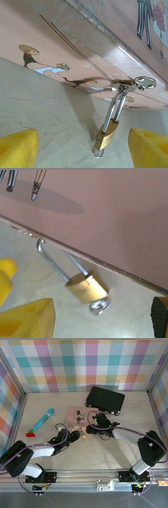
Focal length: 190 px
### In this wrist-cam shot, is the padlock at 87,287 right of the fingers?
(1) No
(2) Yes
1

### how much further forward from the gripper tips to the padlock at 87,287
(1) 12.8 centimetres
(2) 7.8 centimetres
2

